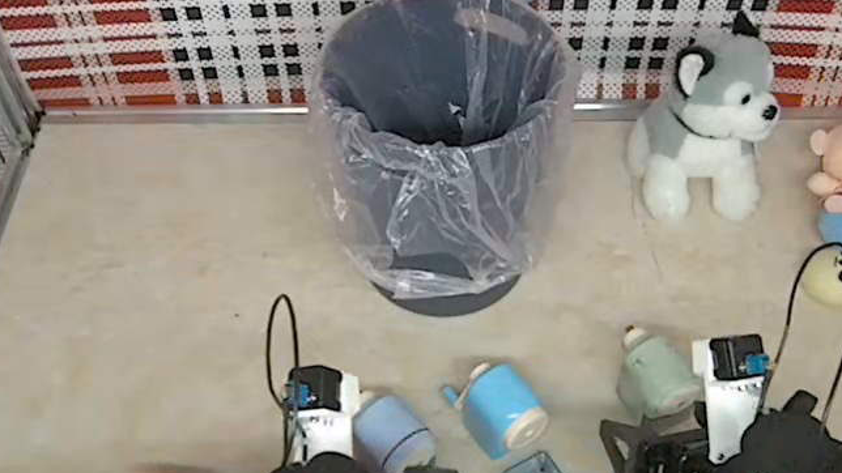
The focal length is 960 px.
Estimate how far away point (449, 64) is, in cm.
98.6
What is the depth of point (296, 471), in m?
0.54
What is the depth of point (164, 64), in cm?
123.6
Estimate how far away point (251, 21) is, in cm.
119.0
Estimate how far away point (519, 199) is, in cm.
87.6
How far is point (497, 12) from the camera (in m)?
0.95
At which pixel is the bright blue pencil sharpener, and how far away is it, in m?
(505, 405), 0.901 m
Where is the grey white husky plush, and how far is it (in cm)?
(709, 128), 102.6 cm
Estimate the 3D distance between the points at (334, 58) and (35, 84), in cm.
54.2
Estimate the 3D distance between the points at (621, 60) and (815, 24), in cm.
24.1
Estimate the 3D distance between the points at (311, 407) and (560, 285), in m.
0.48
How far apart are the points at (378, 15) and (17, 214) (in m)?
0.53
